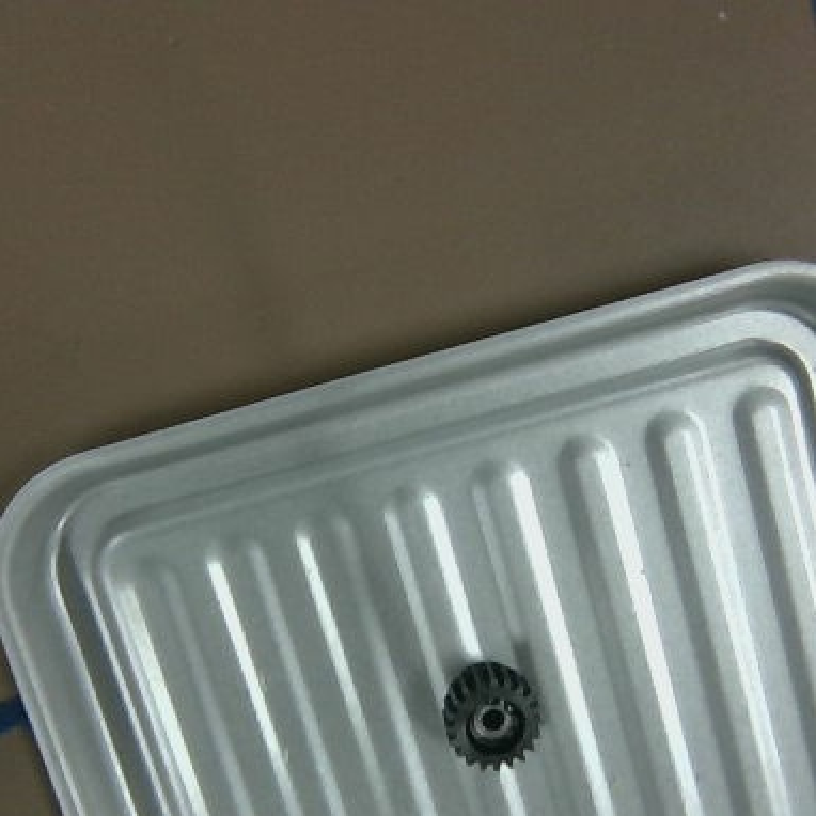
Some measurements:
Judging by the image, how wide do you think the gear seen at (492,716) is? [cm] Just the number.
Answer:
2.1
Guess how far the gear seen at (492,716) is from the lens. [cm] Just the number.
Answer:
21.9
